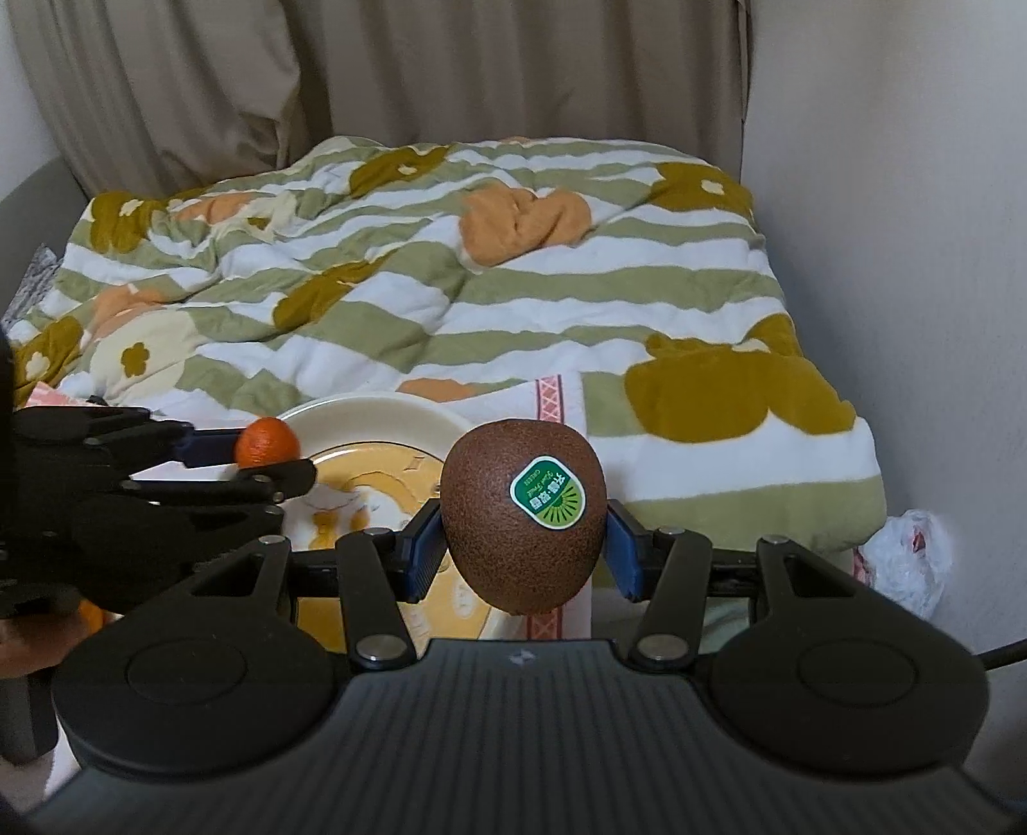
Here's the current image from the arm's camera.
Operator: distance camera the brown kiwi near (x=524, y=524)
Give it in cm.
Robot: I'd say 11.6 cm.
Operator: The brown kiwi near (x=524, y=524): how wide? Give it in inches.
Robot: I'd put it at 1.7 in.
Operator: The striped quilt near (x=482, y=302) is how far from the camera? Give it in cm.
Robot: Roughly 68.0 cm.
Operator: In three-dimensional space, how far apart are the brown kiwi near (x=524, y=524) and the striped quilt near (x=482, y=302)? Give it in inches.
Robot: Approximately 23.3 in.
